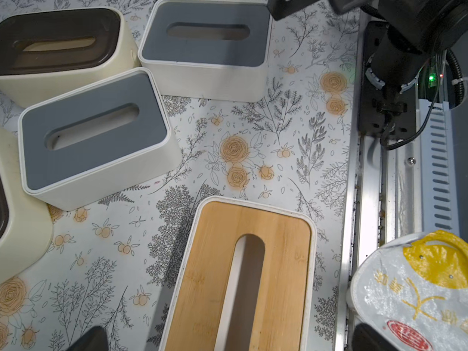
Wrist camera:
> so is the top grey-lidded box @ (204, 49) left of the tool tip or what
yes
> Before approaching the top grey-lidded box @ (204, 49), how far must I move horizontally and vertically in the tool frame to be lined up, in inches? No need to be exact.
left by 1 inch; up by 4 inches
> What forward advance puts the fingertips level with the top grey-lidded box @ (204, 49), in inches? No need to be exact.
approx. 13 inches
